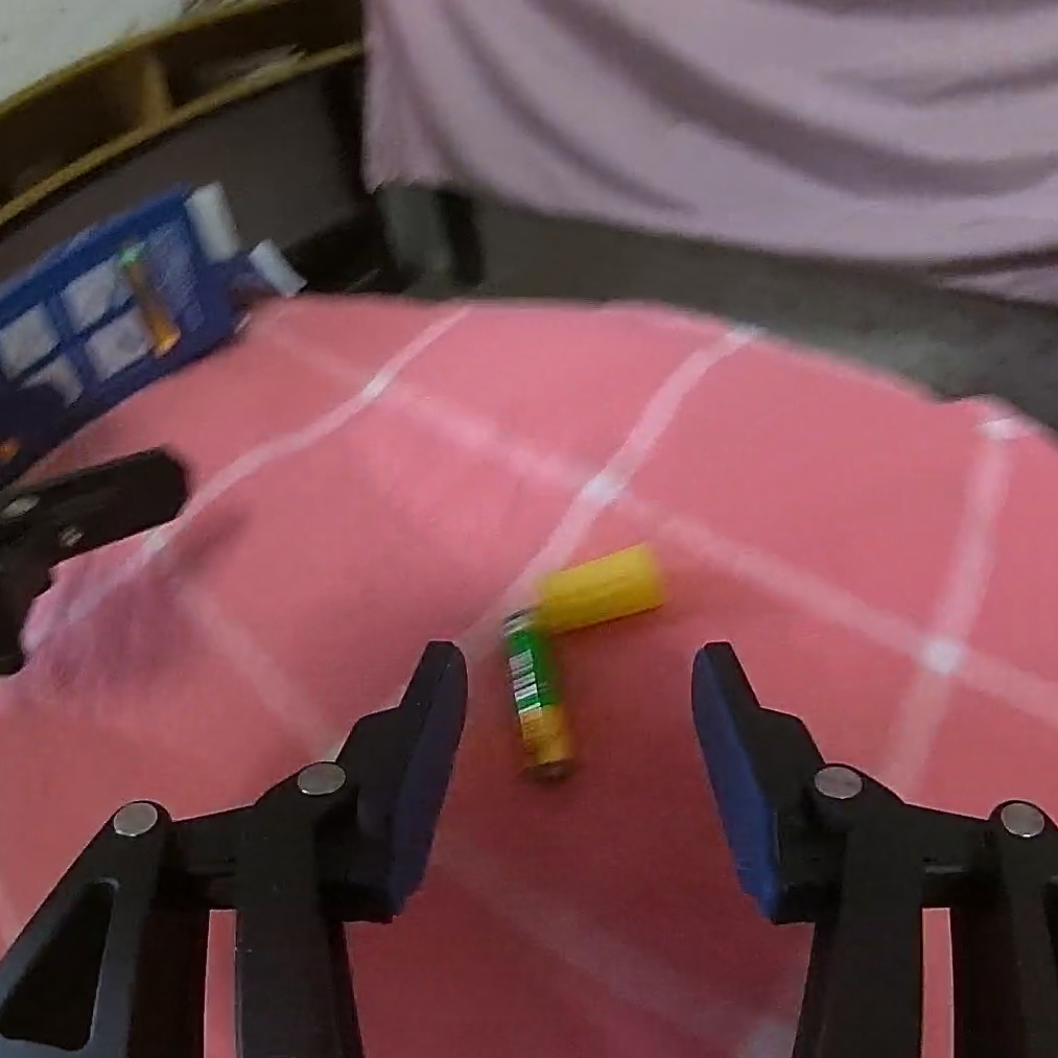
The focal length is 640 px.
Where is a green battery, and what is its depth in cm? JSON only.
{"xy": [538, 700], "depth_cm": 13.7}
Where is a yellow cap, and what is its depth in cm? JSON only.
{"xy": [604, 587], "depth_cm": 15.2}
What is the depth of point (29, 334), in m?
0.193
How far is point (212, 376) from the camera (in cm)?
25.1
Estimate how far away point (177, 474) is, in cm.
13.5
